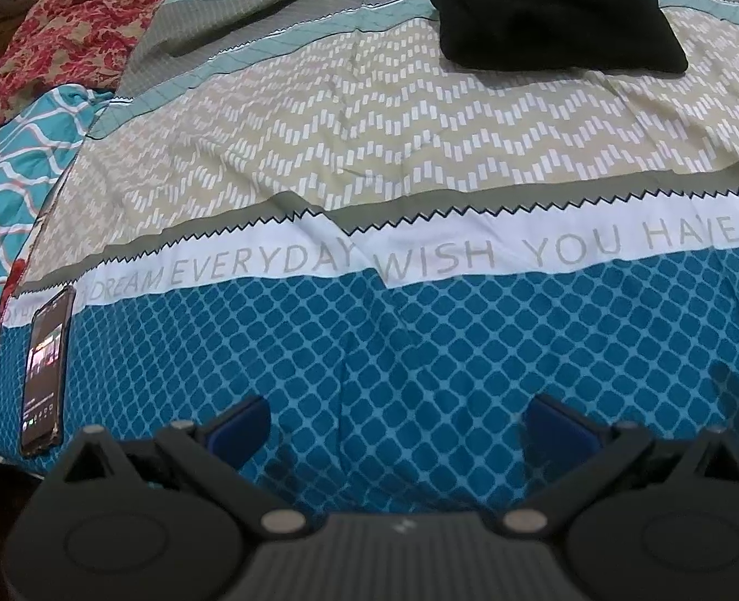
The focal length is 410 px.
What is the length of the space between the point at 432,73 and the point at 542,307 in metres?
0.229

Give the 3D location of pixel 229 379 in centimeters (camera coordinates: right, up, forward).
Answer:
(-7.7, -4.2, 21.5)

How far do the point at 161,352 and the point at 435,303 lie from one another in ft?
0.577

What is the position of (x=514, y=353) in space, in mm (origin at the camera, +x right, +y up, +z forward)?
(65, -24, 177)

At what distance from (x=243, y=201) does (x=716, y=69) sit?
0.429 metres

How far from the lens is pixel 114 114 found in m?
0.540

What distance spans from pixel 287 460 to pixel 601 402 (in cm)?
14.4

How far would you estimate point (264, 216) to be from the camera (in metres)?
0.265

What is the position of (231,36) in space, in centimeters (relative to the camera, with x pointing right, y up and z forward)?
(-21.9, 40.3, 51.6)

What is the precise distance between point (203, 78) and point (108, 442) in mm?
514

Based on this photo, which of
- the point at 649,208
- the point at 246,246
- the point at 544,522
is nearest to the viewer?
the point at 544,522

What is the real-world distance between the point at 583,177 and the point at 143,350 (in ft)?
0.990

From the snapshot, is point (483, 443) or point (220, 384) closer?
point (483, 443)

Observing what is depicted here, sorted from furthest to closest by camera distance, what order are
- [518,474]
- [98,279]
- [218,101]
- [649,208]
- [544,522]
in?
[218,101] → [98,279] → [649,208] → [518,474] → [544,522]

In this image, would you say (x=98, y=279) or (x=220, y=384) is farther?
(x=98, y=279)

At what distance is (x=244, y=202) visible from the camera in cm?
28.0

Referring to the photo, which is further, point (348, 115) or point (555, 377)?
point (348, 115)

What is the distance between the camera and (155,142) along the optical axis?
1.308 ft

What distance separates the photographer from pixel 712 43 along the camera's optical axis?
24.3 centimetres

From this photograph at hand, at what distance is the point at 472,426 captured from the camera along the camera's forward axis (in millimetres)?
165

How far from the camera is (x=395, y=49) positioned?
1.118 feet

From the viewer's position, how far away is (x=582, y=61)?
0.866ft

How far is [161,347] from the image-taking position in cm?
24.5
